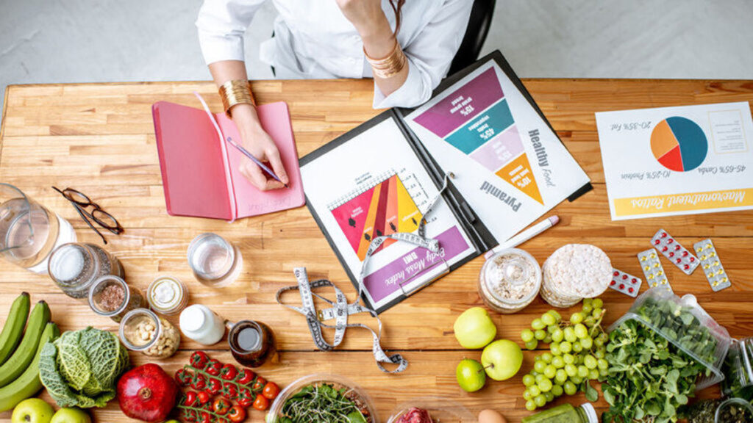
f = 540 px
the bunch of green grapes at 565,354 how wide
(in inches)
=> 5.5 inches
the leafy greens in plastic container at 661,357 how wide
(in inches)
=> 6.2 inches
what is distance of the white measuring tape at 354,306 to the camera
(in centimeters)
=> 87.0 centimeters
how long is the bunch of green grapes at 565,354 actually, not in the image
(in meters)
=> 0.197 meters
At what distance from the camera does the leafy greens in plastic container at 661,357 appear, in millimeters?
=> 771 millimeters
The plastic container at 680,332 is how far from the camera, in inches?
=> 30.7 inches
